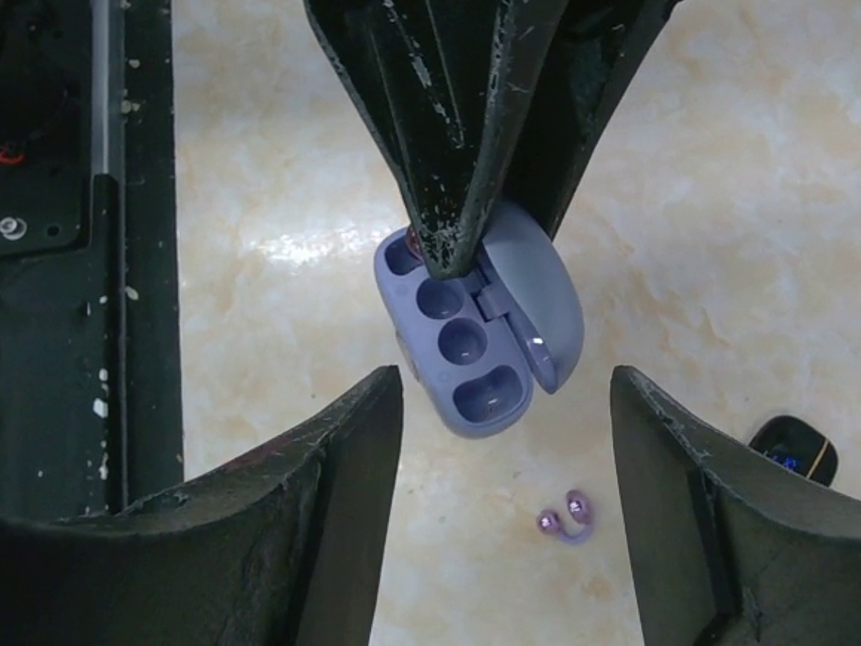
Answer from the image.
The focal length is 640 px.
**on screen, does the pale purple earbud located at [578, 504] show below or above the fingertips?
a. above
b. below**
b

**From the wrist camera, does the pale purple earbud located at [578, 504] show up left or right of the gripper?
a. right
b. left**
a

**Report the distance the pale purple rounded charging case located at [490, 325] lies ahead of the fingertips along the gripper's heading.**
0.02 metres

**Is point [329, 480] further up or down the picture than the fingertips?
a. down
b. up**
a

